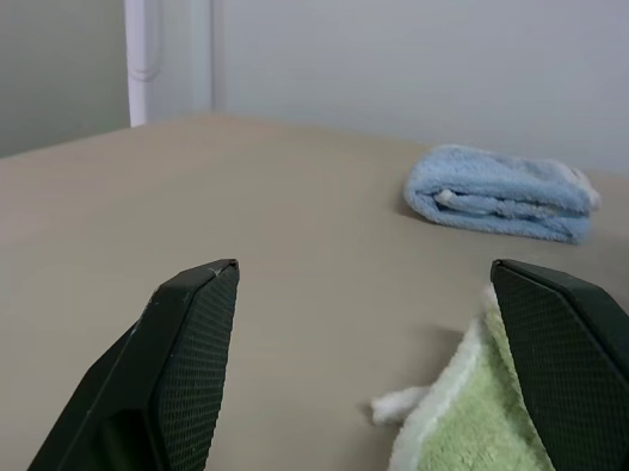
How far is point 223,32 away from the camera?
95.7 centimetres

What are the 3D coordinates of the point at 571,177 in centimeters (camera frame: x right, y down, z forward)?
(23.8, -5.4, 43.5)

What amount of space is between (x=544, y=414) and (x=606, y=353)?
0.02 meters

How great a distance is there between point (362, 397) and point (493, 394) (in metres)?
0.06

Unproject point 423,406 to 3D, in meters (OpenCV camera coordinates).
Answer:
(0.042, 0.067, 0.183)

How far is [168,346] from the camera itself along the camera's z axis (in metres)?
0.07

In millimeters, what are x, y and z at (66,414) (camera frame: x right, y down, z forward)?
(-32, 23, 61)

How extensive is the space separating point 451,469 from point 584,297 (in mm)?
109

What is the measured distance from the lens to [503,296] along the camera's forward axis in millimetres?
101

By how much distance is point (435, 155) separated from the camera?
49.7cm

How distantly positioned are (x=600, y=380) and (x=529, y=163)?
47.3 centimetres

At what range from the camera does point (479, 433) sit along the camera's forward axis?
0.559 ft

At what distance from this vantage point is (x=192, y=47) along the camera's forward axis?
0.99 metres

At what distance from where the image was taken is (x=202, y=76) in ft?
3.30

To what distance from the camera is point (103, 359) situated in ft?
0.23

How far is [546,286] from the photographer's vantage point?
8.1 centimetres
